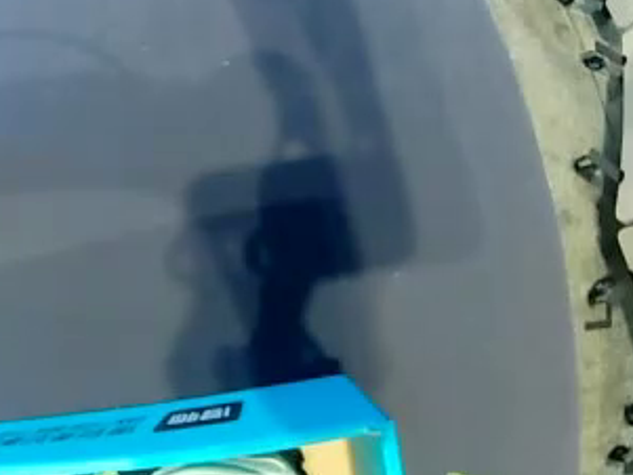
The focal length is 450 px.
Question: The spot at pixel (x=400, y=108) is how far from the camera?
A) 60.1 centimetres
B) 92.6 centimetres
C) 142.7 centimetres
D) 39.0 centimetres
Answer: D) 39.0 centimetres

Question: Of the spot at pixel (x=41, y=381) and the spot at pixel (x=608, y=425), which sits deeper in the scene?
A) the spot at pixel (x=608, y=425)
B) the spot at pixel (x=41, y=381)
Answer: A) the spot at pixel (x=608, y=425)

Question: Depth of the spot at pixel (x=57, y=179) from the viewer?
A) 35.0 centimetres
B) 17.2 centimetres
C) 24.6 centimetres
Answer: A) 35.0 centimetres

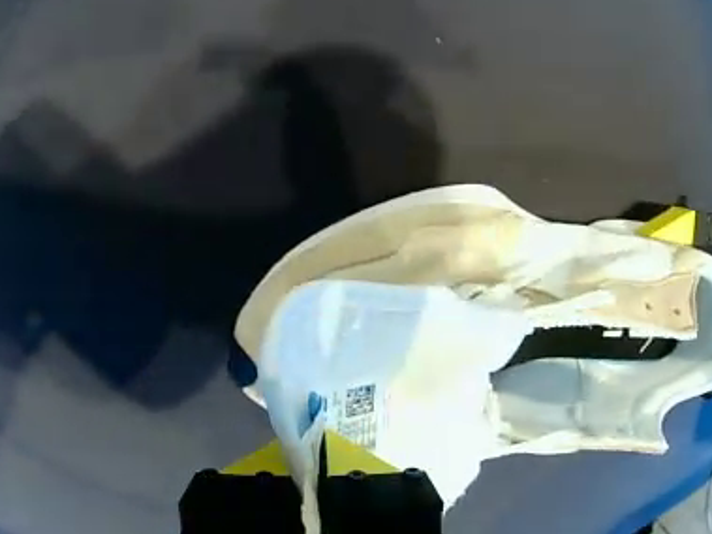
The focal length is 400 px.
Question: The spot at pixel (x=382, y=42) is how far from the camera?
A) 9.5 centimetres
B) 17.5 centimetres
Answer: B) 17.5 centimetres

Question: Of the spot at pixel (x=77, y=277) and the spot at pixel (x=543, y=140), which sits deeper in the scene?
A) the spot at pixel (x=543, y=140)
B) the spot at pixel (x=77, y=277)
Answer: A) the spot at pixel (x=543, y=140)

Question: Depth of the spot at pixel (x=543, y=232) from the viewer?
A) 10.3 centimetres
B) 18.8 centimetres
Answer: B) 18.8 centimetres

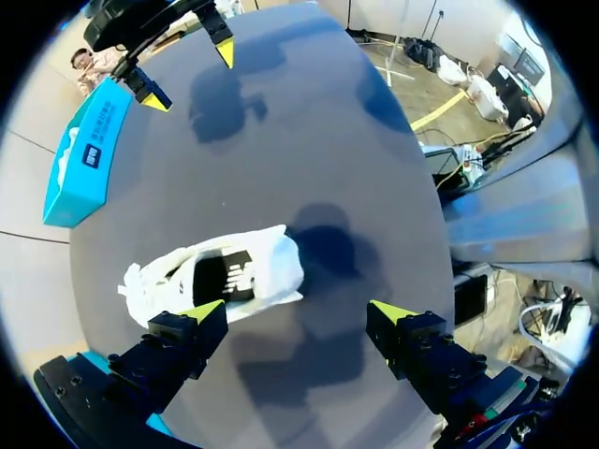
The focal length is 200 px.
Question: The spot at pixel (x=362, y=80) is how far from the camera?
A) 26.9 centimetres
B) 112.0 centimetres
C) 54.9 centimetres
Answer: A) 26.9 centimetres

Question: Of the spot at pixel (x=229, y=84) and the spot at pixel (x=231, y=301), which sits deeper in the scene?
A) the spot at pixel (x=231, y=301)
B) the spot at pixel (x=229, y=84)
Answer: B) the spot at pixel (x=229, y=84)

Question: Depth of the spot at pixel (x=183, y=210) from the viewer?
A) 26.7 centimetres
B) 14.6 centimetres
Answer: A) 26.7 centimetres

